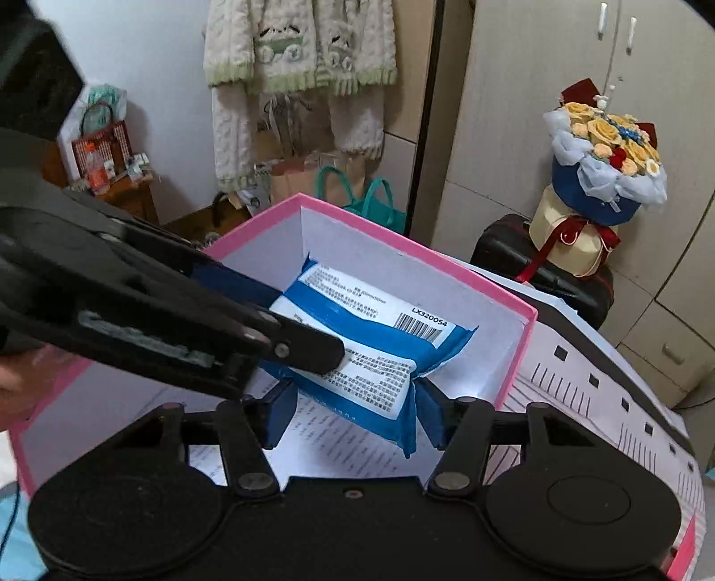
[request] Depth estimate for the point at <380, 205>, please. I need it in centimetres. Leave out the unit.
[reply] 101.7
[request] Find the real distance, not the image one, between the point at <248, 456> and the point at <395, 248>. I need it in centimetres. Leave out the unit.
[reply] 19.4
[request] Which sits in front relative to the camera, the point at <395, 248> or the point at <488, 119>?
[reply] point at <395, 248>
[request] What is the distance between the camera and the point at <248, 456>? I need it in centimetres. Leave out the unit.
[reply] 6.3
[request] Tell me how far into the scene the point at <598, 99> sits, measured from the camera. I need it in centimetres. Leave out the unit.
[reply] 39.7
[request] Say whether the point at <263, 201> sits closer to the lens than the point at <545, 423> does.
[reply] No.
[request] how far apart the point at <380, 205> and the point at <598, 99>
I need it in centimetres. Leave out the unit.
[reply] 72.4
